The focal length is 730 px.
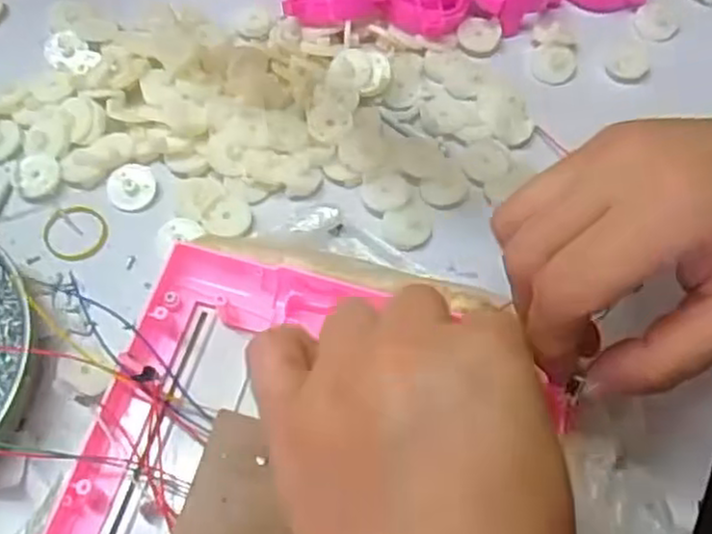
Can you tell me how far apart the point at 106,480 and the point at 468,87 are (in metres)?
0.261

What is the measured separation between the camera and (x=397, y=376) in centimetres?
19.6

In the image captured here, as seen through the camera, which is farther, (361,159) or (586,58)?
(586,58)

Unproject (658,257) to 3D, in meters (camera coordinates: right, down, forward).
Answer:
(0.087, -0.003, 0.214)

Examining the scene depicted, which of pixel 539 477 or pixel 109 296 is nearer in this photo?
pixel 539 477

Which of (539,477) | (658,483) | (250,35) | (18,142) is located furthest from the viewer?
(250,35)

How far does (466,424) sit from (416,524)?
0.090 feet

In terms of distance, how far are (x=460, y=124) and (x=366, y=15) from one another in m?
0.077

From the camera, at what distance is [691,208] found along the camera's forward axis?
0.711 ft

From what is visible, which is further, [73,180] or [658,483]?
[73,180]

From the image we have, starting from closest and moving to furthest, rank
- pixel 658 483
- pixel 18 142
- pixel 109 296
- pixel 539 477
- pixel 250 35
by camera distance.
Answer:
pixel 539 477 → pixel 658 483 → pixel 109 296 → pixel 18 142 → pixel 250 35

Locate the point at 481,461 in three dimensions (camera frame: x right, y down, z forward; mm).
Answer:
(31, 48, 183)

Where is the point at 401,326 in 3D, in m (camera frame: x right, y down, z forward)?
(0.013, 0.017, 0.216)

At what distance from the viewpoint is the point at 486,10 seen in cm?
40.4

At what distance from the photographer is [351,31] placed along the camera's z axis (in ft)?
1.279

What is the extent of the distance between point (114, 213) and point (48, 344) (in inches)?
2.75

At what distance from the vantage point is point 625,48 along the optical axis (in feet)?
1.346

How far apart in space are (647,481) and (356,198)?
17.7cm

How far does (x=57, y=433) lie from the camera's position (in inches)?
11.71

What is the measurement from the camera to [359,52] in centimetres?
37.6

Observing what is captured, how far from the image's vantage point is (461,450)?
7.28 inches

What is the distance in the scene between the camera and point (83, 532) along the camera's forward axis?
251 mm

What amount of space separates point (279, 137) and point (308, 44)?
0.063m
